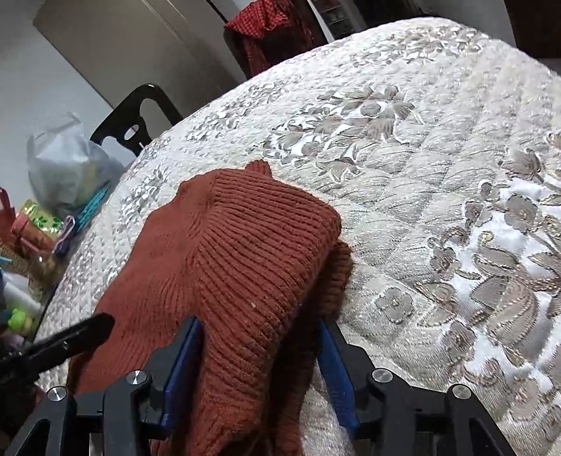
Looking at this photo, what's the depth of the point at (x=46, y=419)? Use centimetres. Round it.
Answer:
4
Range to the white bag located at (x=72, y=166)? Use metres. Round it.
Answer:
0.74
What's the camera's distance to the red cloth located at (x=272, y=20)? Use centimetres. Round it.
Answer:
78
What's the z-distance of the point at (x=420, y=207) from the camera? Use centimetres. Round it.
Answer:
14
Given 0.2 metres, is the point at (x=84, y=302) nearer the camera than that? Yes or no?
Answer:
no
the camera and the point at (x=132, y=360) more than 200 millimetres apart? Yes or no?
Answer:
no
